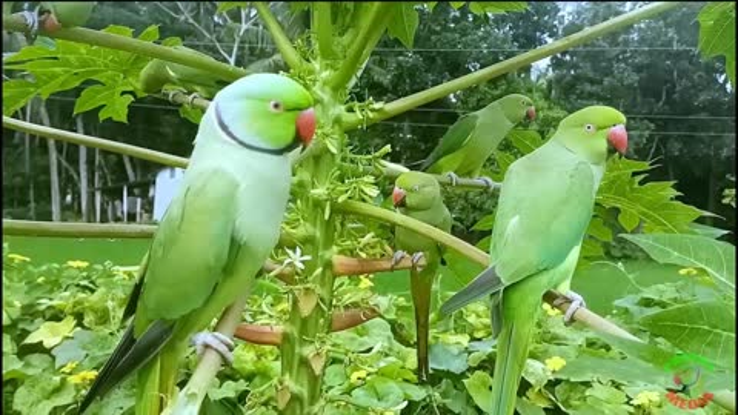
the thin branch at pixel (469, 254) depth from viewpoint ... 190 cm
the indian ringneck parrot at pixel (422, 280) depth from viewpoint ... 223 cm
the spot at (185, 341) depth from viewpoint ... 175 cm
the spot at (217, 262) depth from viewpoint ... 169 cm
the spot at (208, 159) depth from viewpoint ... 169 cm
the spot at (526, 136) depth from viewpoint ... 233 cm
